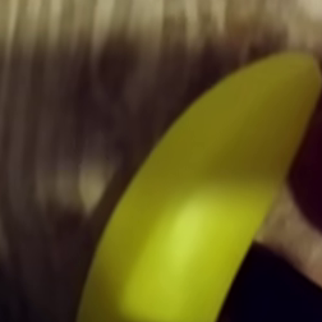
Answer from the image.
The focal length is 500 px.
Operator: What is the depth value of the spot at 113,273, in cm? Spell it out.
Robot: twelve centimetres
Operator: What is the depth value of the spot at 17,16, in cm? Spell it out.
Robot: thirteen centimetres
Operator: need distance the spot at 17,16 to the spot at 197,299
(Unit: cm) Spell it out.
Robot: nine centimetres
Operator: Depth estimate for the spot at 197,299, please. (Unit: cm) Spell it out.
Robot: eleven centimetres
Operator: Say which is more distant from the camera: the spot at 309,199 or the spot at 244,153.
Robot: the spot at 309,199
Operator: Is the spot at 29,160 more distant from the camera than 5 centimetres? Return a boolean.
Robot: true
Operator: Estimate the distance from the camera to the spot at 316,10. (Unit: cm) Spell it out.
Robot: fourteen centimetres
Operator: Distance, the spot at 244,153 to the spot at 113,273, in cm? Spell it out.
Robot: four centimetres
